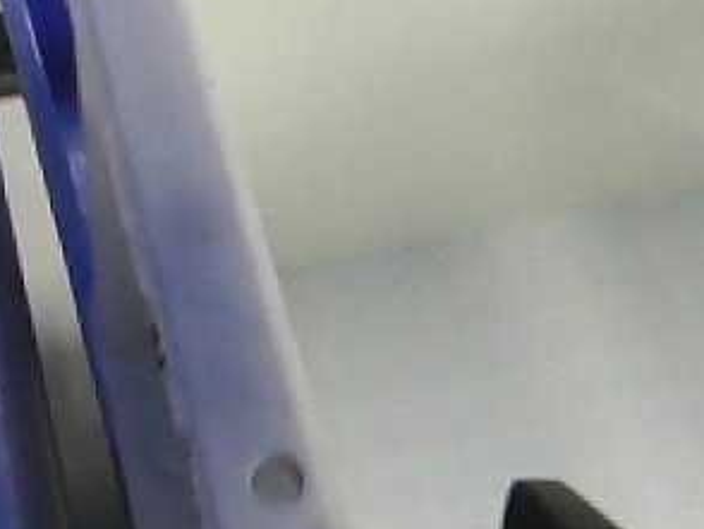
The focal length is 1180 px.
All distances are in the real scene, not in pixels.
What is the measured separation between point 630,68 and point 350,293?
0.114 m

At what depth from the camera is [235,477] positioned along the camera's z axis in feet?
0.457

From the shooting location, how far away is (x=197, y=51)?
0.168 metres

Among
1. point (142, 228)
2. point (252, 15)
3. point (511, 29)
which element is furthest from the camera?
point (511, 29)

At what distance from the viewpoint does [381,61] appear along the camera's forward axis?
0.306 meters

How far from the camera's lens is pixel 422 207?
1.266 feet

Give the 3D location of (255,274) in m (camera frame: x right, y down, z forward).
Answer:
(-0.013, 0.001, 0.153)

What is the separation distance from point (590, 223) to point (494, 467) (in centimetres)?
9.8

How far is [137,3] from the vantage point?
0.169m

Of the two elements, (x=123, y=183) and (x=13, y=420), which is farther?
(x=13, y=420)

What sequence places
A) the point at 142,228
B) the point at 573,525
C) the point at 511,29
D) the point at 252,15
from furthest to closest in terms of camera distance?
the point at 511,29 > the point at 252,15 > the point at 142,228 > the point at 573,525

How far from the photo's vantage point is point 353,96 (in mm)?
316

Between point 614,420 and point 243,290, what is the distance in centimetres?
26.7

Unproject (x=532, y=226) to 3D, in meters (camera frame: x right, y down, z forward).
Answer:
(0.062, -0.013, 0.417)

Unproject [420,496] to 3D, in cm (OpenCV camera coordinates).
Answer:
(2.1, 7.2, 36.9)

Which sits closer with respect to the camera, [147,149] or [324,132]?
[147,149]

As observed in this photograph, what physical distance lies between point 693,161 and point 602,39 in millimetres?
98

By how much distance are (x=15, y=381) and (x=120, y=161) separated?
0.214 m

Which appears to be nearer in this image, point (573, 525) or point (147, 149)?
point (573, 525)

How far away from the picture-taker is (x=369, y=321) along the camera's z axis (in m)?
0.395

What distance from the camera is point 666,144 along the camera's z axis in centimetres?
39.9

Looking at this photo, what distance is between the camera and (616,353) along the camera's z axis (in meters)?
0.408

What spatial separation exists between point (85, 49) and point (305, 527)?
0.077m
